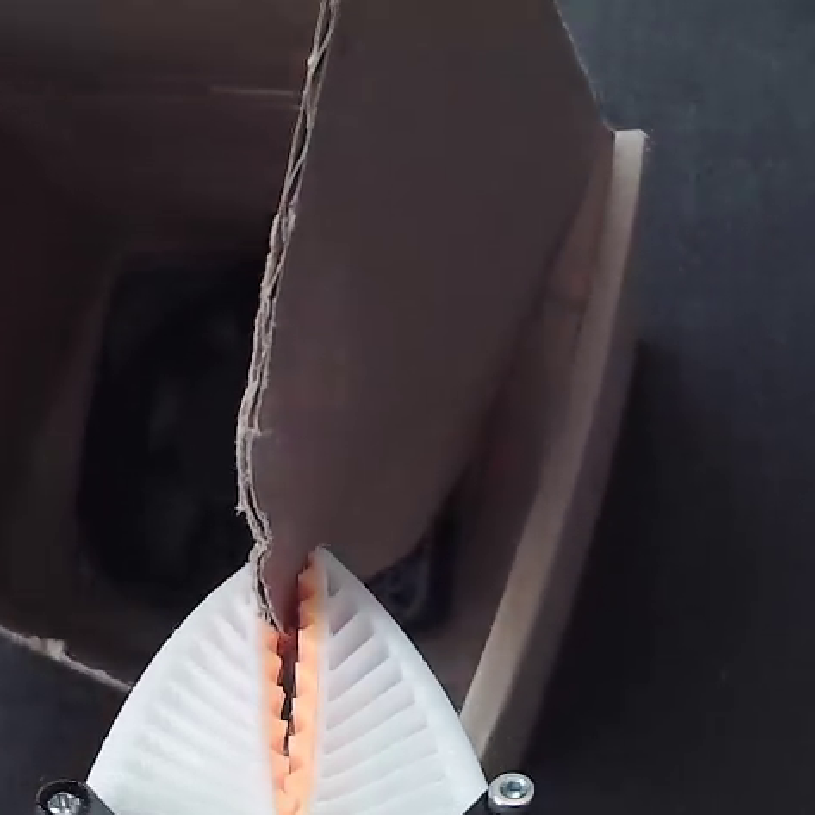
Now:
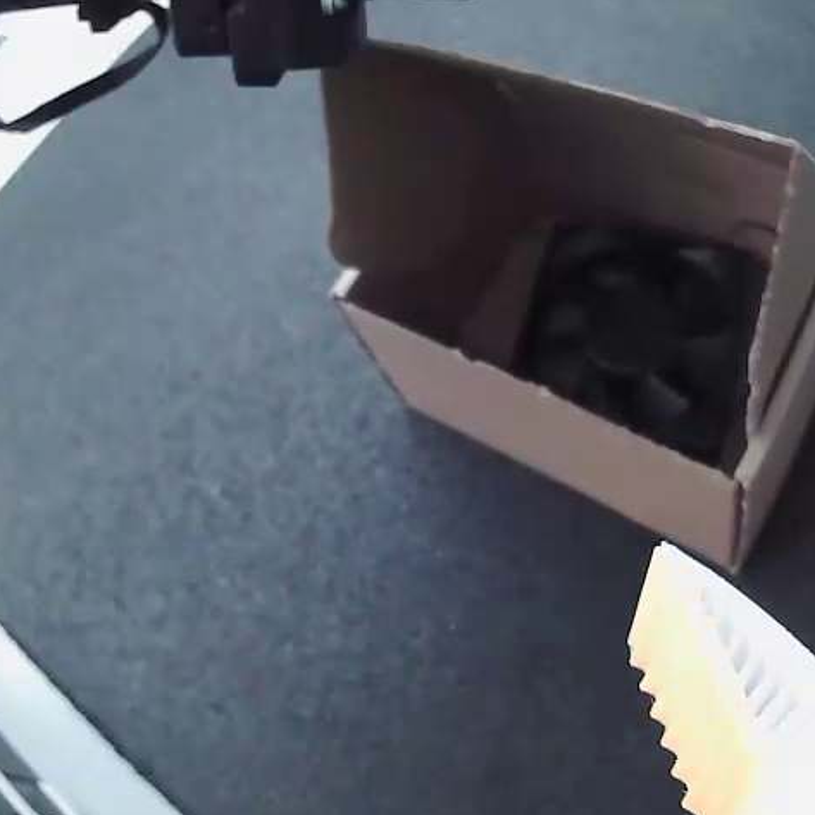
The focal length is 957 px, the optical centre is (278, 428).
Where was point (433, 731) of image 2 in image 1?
out of view
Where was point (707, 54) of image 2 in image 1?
out of view
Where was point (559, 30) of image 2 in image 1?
out of view
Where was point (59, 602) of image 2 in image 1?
out of view
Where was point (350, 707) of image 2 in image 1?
out of view
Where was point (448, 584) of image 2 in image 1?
out of view
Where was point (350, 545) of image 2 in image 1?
out of view
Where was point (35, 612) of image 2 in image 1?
out of view
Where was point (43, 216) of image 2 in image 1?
out of view
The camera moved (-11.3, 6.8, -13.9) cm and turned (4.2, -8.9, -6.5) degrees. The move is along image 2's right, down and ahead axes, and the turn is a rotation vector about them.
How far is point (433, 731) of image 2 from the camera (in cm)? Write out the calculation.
In image 1: out of view, so can't triangulate
Estimated depth ≈ 35.2 cm
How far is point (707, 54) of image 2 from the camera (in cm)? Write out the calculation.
In image 1: out of view, so can't triangulate
Estimated depth ≈ 45.3 cm
